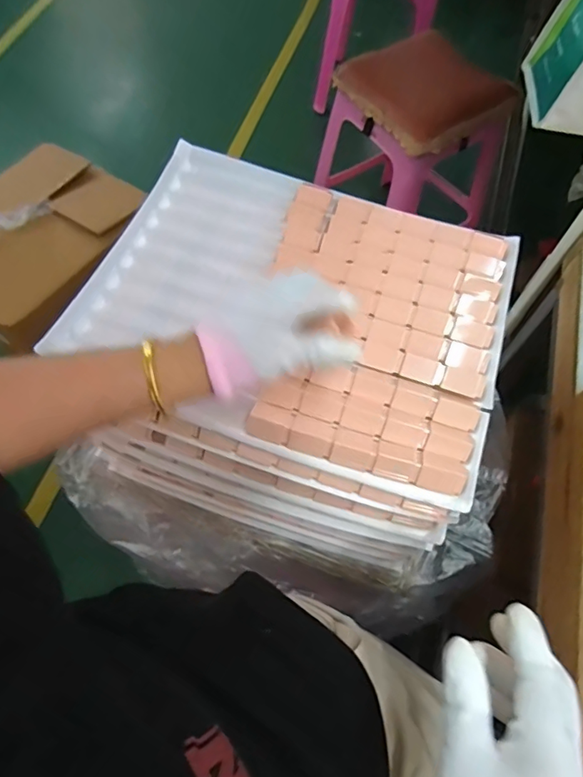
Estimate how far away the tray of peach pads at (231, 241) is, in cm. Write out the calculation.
Edge pixels: (35, 344), (478, 472)
Real size ≈ 45.4 cm
Size in the image = sqrt((478 - 35)^2 + (472 - 344)^2) = 461 px
Focal length ≈ 500 px
Distance from the camera = focal length * real size / size in the image = 500 * 45.4 / 461 = 49.2 cm
